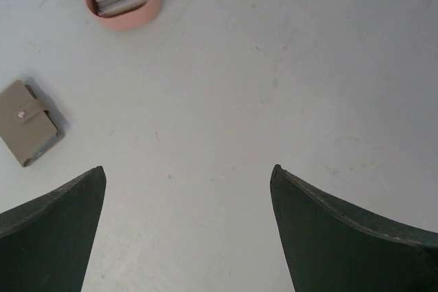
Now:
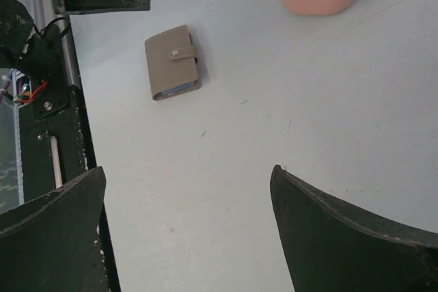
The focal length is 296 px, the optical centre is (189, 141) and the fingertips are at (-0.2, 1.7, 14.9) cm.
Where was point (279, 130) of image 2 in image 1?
[151, 147]
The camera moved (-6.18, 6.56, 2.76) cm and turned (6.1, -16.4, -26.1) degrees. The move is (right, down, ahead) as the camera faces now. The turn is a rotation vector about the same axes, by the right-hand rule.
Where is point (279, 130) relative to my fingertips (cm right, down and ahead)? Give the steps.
In image 1: (151, 147)
Lens distortion: small
With the camera's turn undone = (151, 147) rotated by (-6.1, 16.4, 26.1) degrees = (228, 180)
Shift in x = 228 − 279 = -51 px
Pixels from centre = 228 − 189 = 39 px
Depth = (focal length × move right − pixels from centre × move ahead) ÷ shift = (296 × (-6.18) − 39 × 2.76) ÷ (-51) = (-1829.28 − 107.64) ÷ (-51) = -1936.92 ÷ (-51) = 38.0 cm
Right of the camera = (x − centre x) × depth ÷ focal length = (279 − 189) × 38.0 ÷ 296 = 11.6 cm
Down from the camera = (y − centre y) × depth ÷ focal length = (130 − 141) × 38.0 ÷ 296 = -1.4 cm
Offset = (right, down, depth) − fingertips = (11.6, -1.4, 38.0) − (-0.2, 1.7, 14.9) = (11.8, -3.1, 23.1) cm
If I closed now, would that point be between the fingertips? no
